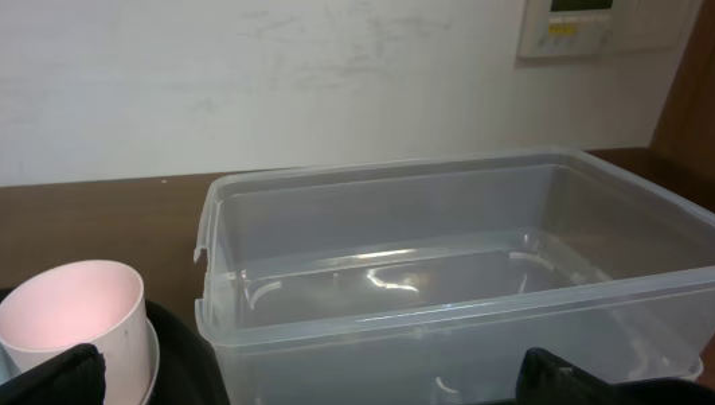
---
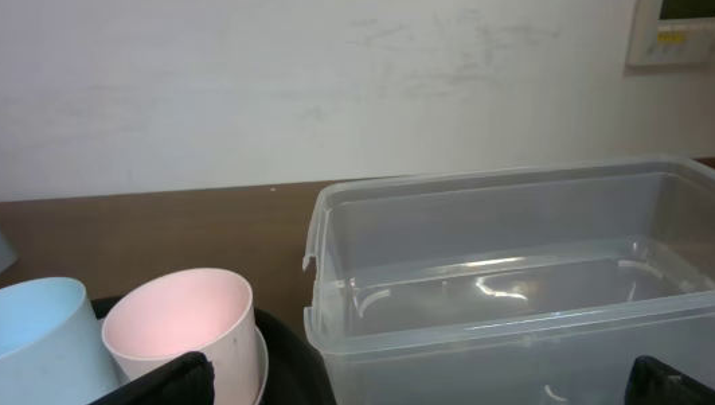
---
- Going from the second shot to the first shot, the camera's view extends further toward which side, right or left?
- Right.
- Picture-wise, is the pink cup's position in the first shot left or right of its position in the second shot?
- Left.
